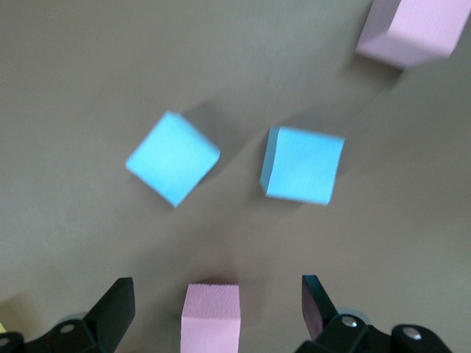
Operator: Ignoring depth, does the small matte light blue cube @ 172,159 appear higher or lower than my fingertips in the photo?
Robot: In the photo, the small matte light blue cube @ 172,159 appears higher than the fingertips.
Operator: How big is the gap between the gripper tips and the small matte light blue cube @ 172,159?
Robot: I'd put it at 12.5cm.
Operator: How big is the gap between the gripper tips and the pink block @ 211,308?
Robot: I'd put it at 16.3cm.
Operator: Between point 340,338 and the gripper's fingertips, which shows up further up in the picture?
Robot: The gripper's fingertips are further up in the picture.
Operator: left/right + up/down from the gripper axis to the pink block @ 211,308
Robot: Move 1.5cm to the left and 9.6cm down.
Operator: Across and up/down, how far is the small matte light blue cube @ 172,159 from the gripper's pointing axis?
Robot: You'd move 4.5cm to the left and 6.5cm up.
